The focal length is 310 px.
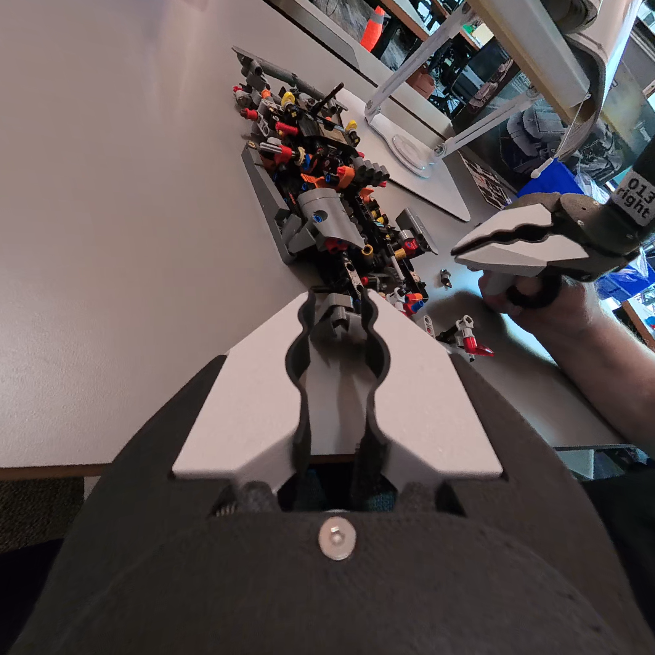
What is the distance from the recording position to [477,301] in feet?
1.103

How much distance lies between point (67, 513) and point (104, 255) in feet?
2.488

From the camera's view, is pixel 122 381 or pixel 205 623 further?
pixel 122 381

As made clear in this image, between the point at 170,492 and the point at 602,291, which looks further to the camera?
the point at 602,291

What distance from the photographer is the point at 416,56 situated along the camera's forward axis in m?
0.322

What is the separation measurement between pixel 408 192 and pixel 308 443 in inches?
14.59

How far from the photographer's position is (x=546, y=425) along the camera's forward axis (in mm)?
286

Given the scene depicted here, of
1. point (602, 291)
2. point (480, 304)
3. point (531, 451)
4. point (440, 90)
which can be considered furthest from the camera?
point (440, 90)

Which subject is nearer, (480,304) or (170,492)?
(170,492)

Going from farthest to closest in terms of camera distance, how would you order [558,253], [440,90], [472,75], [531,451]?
[440,90] > [472,75] > [558,253] > [531,451]

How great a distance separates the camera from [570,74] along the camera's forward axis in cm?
30.8

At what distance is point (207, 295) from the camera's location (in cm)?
16.4

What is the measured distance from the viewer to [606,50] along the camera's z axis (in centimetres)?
29.3

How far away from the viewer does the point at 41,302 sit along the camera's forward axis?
12.5cm

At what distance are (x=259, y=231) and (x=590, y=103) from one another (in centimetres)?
44.1

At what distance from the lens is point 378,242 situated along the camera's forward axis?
21.7 centimetres

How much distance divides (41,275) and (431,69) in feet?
16.834

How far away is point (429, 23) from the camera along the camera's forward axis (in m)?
3.669

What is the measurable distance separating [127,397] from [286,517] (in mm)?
102

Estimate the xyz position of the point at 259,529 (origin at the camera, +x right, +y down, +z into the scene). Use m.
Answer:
(-0.011, 0.033, 0.051)

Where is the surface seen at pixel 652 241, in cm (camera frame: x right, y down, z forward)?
(348.2, -91.9, 312.7)

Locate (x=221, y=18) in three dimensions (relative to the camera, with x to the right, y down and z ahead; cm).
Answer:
(-11.0, -32.5, 32.7)

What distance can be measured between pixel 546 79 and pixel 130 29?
0.393m
